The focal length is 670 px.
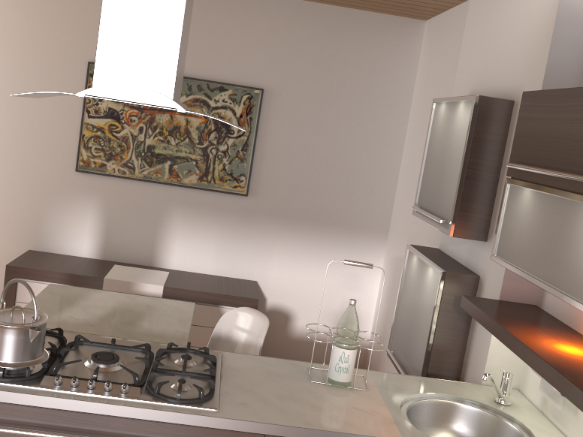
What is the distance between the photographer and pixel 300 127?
16.1 ft

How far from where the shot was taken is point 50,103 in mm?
4746

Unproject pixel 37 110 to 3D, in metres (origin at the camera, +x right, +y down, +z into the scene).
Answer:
(-1.84, -0.78, 4.74)

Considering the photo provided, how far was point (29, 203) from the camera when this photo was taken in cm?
484

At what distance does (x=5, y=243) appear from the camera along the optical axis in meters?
4.88

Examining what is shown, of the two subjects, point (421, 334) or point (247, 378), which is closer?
point (247, 378)

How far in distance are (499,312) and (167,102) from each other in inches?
54.9

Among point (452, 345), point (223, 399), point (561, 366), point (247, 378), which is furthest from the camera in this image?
point (452, 345)

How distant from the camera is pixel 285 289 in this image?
5.10 m

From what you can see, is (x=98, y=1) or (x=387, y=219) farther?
(x=387, y=219)

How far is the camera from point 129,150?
4832 mm

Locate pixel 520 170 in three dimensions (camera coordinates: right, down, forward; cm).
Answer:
(76, -16, 225)

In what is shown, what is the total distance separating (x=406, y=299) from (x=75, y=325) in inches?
62.7

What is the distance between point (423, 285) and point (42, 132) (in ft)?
10.1

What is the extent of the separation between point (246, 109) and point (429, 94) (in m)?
1.30

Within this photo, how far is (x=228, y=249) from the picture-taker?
16.5ft

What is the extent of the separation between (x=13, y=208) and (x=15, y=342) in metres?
3.09

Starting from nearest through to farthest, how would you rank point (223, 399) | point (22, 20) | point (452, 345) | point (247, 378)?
1. point (223, 399)
2. point (247, 378)
3. point (452, 345)
4. point (22, 20)

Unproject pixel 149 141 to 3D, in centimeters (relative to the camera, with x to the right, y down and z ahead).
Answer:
(-104, -56, 483)

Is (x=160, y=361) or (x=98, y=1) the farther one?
(x=98, y=1)

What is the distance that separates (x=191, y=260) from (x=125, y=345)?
2.58m

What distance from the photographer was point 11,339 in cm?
203

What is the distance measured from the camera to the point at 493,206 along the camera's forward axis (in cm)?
284
